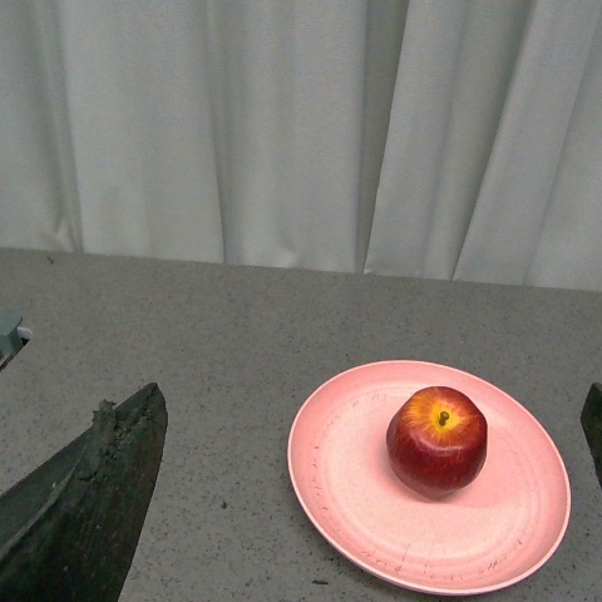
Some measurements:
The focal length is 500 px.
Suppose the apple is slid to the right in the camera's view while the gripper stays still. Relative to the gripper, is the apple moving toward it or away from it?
away from it
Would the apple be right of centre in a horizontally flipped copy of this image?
no
